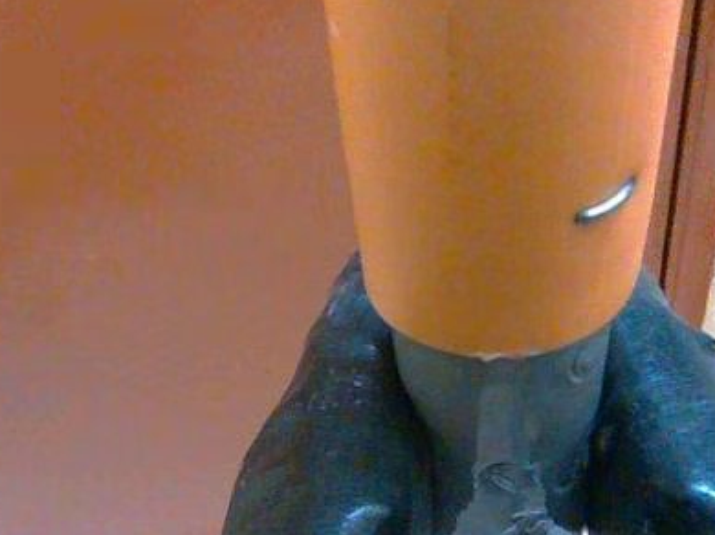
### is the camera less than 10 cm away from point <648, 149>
Yes.

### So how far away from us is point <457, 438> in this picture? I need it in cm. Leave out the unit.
7

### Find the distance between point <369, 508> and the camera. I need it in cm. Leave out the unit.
6

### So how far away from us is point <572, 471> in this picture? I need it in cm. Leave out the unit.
7

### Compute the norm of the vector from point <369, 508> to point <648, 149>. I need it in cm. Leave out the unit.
4

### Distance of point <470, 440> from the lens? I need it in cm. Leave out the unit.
7

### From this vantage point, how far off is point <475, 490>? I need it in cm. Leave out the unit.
7

